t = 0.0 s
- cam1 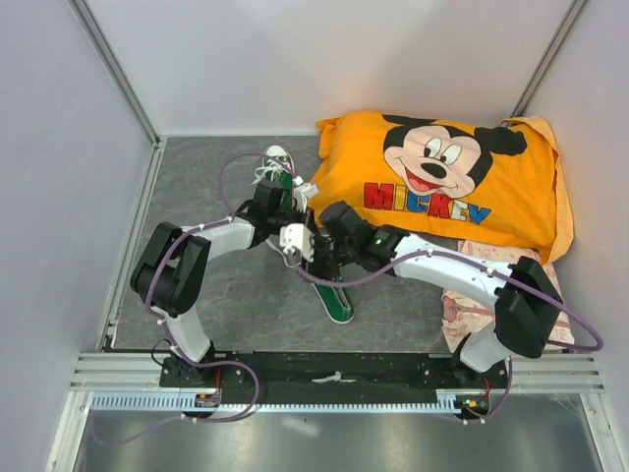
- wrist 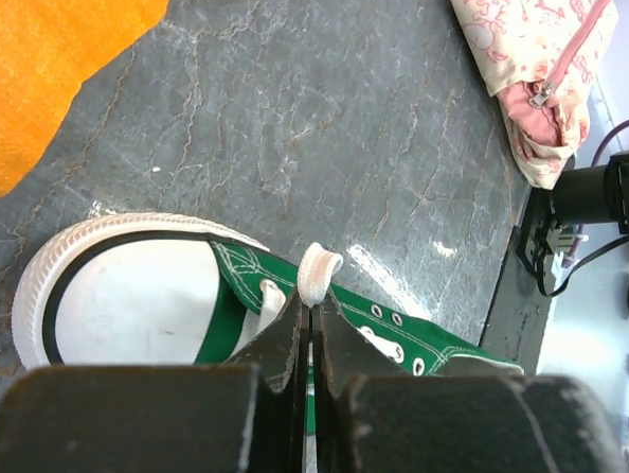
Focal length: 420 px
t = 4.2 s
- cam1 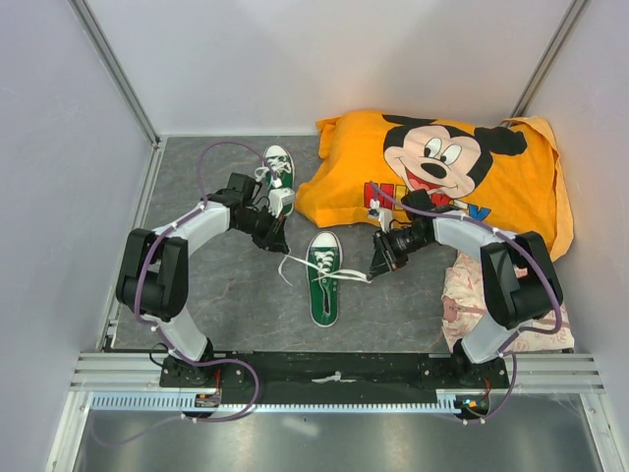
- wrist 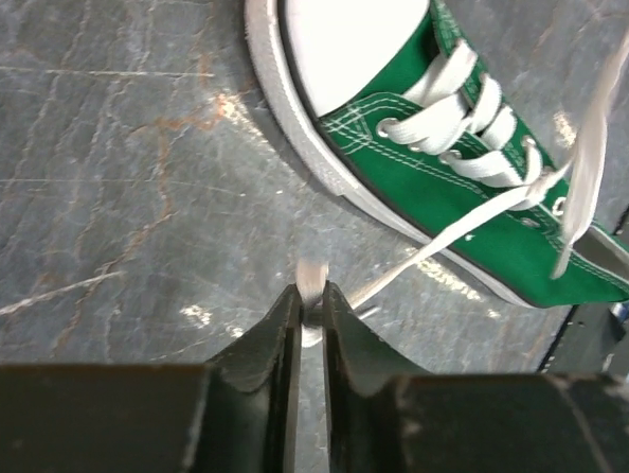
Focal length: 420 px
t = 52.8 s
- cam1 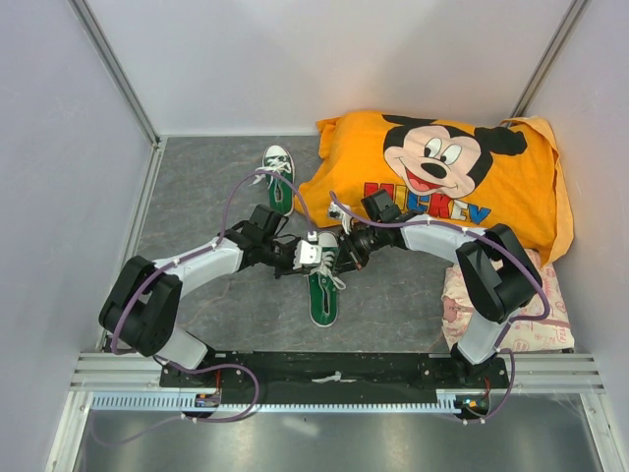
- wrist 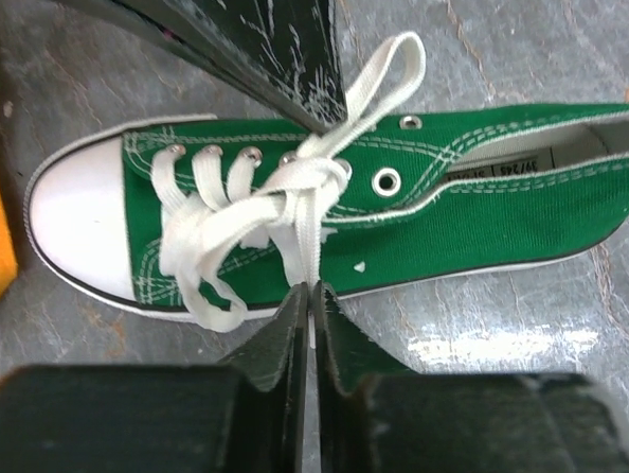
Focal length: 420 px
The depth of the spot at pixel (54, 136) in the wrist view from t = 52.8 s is 0.22 metres.
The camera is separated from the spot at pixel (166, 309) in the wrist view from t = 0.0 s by 0.15 metres.
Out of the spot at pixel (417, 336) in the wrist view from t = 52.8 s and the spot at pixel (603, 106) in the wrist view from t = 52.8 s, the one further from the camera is the spot at pixel (417, 336) in the wrist view from t = 52.8 s.
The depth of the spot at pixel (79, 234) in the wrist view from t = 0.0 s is 0.14 metres.
